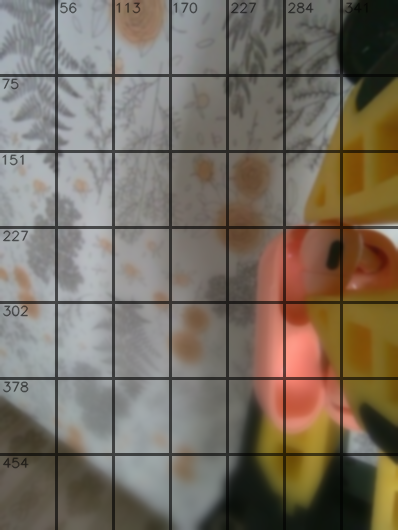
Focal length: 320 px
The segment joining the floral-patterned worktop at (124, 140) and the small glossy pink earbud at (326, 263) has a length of 23.6 cm.
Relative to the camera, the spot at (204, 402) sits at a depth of 35.8 cm.
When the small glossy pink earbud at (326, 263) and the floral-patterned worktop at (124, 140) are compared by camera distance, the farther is the floral-patterned worktop.
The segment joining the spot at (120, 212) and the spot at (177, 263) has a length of 7.2 cm.
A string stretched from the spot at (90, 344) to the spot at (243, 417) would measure 20.7 cm.
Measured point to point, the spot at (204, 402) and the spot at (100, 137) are 29.1 cm apart.
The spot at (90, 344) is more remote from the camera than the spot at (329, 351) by 33.3 cm.
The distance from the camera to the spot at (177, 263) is 29.9 cm.
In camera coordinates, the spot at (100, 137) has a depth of 28.2 cm.
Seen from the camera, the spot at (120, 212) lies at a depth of 30.4 cm.
